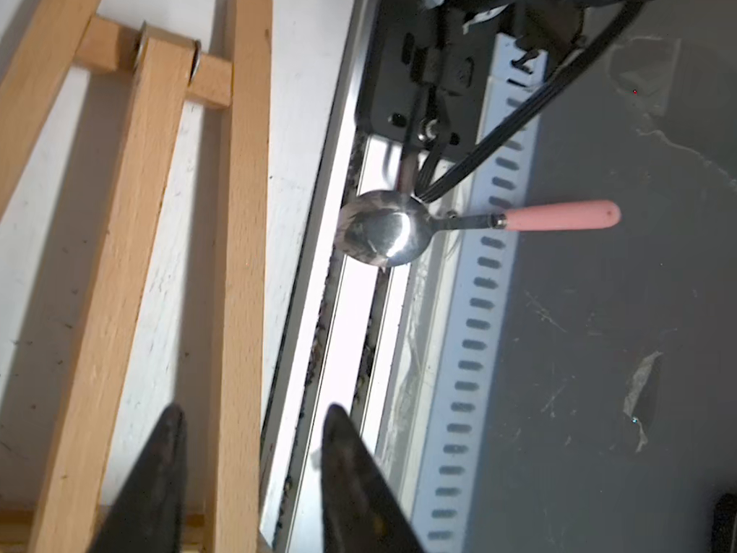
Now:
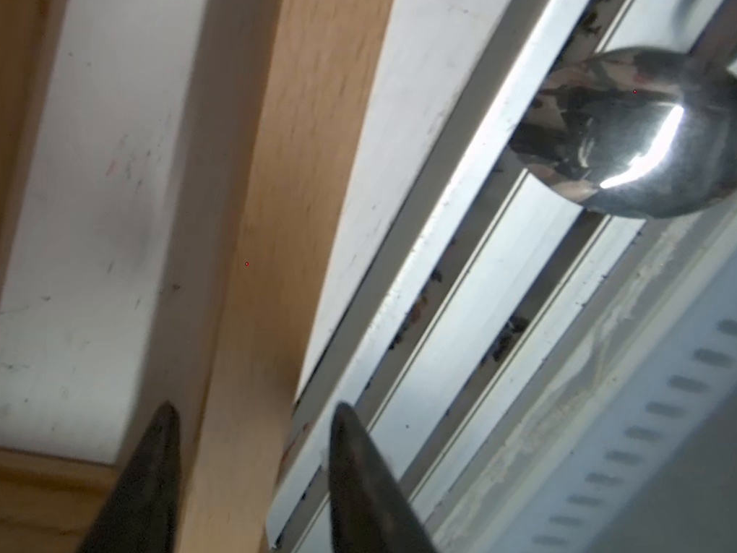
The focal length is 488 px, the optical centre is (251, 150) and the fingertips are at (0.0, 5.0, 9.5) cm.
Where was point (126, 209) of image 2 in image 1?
[159, 309]
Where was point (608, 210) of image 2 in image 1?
[386, 266]
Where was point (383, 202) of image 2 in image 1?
[284, 285]
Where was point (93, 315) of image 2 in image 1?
[142, 383]
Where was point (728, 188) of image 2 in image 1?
[427, 243]
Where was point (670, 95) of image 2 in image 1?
[396, 209]
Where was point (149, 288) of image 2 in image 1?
[172, 358]
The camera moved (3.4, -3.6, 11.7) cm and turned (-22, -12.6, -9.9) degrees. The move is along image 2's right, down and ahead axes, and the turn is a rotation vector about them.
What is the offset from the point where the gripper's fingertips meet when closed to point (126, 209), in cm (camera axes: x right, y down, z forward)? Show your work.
Match in image 1: (159, 309)
Lens distortion: small
With the camera's turn undone = (159, 309) rotated by (22, 12.6, 9.9) degrees = (261, 107)
Shift in x = 261 - 126 = 135 px
Pixels from centre = 261 - 251 = 10 px
Depth = (focal length * move right - pixels from centre * move ahead) / shift = (488 * 3.4 - 10 * 11.7) / 135 = (1659.2 - 117) / 135 = 1542.2 / 135 = 11.4 cm
Right of the camera = (x - centre x) * depth / focal length = (126 - 251) * 11.4 / 488 = -2.9 cm
Down from the camera = (y - centre y) * depth / focal length = (209 - 150) * 11.4 / 488 = 1.4 cm
From the fingertips = (right, down, depth) - fingertips = (-2.9, 1.4, 11.4) - (0.0, 5.0, 9.5) = (-2.9, -3.6, 1.9) cm
Would closing now pinch that exact spot? no
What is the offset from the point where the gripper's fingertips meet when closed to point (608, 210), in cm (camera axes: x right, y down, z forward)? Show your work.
Match in image 1: (386, 266)
Lens distortion: small
With the camera's turn undone = (386, 266) rotated by (22, 12.6, 9.9) degrees = (499, 111)
Shift in x = 499 - 608 = -109 px
Pixels from centre = 499 - 251 = 248 px
Depth = (focal length * move right - pixels from centre * move ahead) / shift = (488 * 3.4 - 248 * 11.7) / (-109) = (1659.2 - 2901.6) / (-109) = -1242.4 / (-109) = 11.4 cm
Right of the camera = (x - centre x) * depth / focal length = (608 - 251) * 11.4 / 488 = 8.3 cm
Down from the camera = (y - centre y) * depth / focal length = (210 - 150) * 11.4 / 488 = 1.4 cm
From the fingertips = (right, down, depth) - fingertips = (8.3, 1.4, 11.4) - (0.0, 5.0, 9.5) = (8.3, -3.6, 1.9) cm
Would closing now pinch that exact spot? no
